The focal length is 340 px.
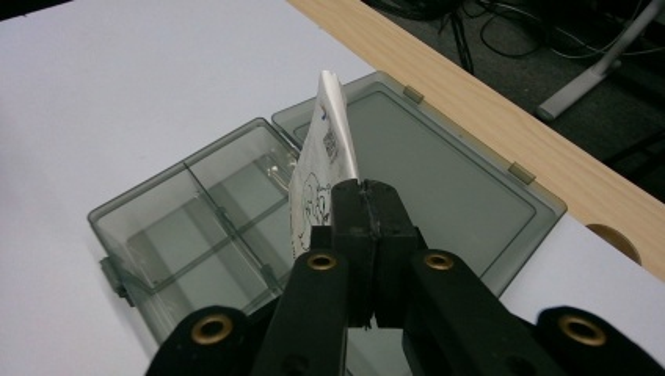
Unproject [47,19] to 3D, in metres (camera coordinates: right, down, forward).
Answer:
(-0.303, -0.179, 0.361)

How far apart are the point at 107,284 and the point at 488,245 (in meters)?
0.260

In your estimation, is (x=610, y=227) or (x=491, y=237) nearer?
(x=491, y=237)

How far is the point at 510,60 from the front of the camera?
4.630ft

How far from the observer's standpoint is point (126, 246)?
0.236 m

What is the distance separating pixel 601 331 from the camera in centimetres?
5.6

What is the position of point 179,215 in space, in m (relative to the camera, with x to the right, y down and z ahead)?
(-0.112, 0.021, 0.250)

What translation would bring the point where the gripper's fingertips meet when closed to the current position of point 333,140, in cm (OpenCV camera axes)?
(-0.8, -2.3, 0.5)

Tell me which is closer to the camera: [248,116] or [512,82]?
[248,116]

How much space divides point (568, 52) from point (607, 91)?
0.250 metres

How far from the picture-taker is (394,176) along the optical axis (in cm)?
27.0

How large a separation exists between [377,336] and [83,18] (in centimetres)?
43.4

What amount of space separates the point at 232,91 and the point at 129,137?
0.097 metres

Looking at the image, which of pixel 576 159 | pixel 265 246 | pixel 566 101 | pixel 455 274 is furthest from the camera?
pixel 566 101

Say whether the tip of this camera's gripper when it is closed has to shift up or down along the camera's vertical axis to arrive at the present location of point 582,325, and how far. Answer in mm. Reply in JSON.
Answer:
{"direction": "down", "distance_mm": 17}

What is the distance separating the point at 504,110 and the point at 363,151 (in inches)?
7.00

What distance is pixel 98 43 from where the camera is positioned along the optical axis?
34.7cm

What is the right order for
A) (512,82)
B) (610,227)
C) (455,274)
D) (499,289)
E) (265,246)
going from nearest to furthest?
(455,274)
(499,289)
(265,246)
(610,227)
(512,82)

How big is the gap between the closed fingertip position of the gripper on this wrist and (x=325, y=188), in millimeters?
25

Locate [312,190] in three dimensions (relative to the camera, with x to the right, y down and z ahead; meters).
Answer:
(-0.008, 0.001, 0.152)

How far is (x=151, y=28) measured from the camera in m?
0.362

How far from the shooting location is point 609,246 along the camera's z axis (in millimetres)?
248

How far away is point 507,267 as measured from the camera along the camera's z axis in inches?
8.88

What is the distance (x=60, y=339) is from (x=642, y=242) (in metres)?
0.425

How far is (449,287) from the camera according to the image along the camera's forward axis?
0.064m

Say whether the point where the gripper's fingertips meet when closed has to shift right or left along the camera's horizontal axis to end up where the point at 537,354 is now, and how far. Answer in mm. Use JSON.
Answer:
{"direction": "right", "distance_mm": 21}

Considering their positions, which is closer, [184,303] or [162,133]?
[184,303]
